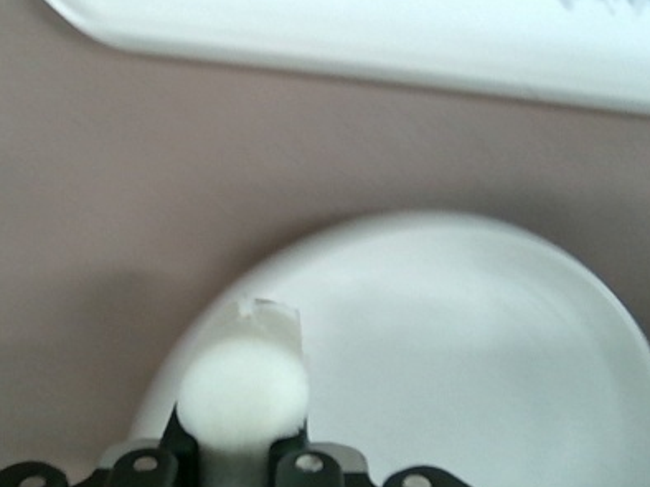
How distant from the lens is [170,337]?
216mm

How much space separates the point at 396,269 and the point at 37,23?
0.14 meters

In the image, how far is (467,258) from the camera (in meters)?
0.22

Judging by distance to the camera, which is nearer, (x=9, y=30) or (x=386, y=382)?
(x=9, y=30)

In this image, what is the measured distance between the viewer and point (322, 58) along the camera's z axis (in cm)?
20.9

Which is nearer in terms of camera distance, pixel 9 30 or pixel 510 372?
pixel 9 30

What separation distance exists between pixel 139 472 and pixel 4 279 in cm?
11.2

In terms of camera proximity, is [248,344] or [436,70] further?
[436,70]

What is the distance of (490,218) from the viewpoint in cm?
23.9

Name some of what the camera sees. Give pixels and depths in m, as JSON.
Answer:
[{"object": "bun", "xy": [243, 392], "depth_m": 0.125}]

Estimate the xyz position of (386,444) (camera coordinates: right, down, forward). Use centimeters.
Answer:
(2.1, 6.9, 22.7)

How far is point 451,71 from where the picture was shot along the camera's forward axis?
220mm

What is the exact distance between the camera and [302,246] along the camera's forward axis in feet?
0.73

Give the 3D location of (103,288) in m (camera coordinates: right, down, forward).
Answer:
(-0.073, 0.015, 0.208)

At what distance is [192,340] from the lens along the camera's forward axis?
218 mm

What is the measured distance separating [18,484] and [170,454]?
27mm

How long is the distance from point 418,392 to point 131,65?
0.15m

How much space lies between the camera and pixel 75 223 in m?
0.20
